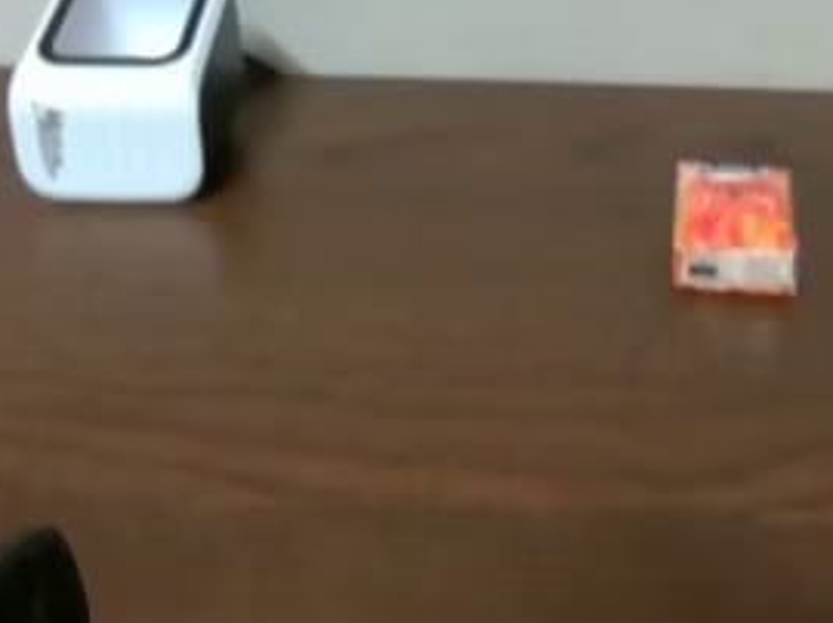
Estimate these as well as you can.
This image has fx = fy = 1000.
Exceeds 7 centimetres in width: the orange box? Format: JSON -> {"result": false}
